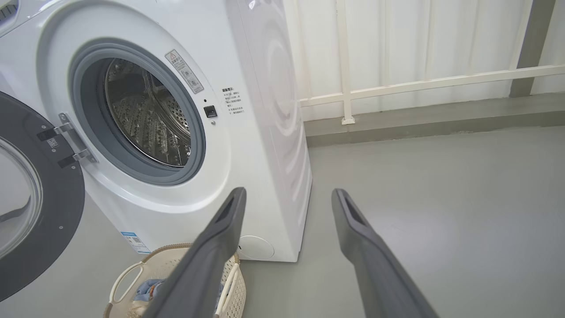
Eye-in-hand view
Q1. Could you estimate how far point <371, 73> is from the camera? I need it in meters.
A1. About 1.054 meters from the camera.

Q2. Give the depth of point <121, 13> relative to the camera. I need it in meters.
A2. It's 0.342 meters away.

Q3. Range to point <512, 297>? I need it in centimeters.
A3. I'd say 39.0 centimeters.

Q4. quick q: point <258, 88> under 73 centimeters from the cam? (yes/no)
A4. Yes

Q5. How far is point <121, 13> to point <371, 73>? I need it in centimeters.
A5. Straight line: 102.1 centimeters.

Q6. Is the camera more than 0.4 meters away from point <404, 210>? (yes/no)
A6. Yes

